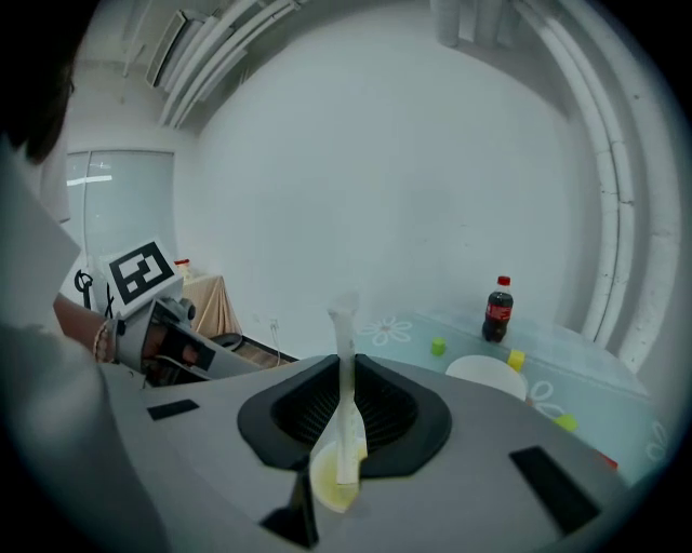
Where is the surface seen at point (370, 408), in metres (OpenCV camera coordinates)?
(0.014, 0.078, 0.081)

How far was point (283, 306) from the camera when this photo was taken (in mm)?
1121

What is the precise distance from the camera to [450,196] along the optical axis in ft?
1.794

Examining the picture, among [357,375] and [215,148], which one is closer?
[357,375]

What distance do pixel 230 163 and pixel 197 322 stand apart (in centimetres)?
147.5

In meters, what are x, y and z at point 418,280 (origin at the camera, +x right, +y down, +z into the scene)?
(0.313, 0.015, 0.682)

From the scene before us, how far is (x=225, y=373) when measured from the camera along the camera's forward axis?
108mm

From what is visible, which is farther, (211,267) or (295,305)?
(211,267)

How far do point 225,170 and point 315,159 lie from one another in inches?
37.89

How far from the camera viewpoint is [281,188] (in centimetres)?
87.2

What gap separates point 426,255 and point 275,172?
97.8 centimetres

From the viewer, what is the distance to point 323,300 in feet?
3.098

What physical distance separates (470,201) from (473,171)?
12.4 cm

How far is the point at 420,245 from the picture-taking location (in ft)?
2.128

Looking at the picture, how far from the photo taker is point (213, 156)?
1.101 metres

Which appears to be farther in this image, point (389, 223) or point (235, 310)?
point (235, 310)

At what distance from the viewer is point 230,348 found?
4.345 feet
